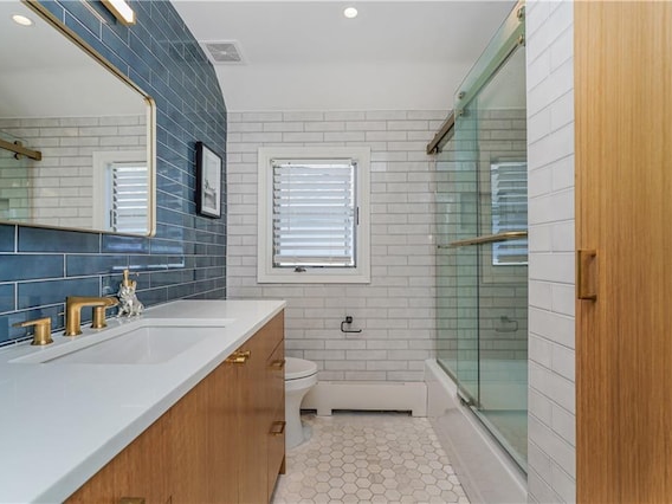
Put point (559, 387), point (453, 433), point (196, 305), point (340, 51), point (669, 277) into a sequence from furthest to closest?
point (340, 51)
point (453, 433)
point (196, 305)
point (559, 387)
point (669, 277)

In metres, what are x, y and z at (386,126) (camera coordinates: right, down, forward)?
(0.38, -0.96, 2.81)

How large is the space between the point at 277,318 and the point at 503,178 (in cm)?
124

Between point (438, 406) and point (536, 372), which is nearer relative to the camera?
point (536, 372)

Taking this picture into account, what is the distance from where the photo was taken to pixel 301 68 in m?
2.61

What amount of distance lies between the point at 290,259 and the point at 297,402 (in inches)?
41.9

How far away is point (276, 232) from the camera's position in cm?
285

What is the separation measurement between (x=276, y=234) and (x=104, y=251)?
5.11ft

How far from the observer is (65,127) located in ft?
3.78

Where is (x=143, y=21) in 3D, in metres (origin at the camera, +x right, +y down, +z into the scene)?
(-0.87, -1.05, 1.65)

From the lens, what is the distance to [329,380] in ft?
9.07

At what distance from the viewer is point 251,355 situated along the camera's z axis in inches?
50.3

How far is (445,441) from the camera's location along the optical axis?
2.24 m

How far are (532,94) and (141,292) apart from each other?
171 centimetres

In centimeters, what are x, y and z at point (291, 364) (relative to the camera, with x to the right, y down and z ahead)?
(-29, 73, 237)

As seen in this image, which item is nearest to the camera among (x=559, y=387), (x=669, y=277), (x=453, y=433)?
(x=669, y=277)

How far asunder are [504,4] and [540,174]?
144 centimetres

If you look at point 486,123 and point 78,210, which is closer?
point 78,210

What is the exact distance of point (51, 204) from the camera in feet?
3.54

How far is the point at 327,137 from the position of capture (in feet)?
9.22

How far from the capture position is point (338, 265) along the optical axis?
2843 mm

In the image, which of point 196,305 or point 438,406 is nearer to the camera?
point 196,305

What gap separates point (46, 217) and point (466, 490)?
7.00ft
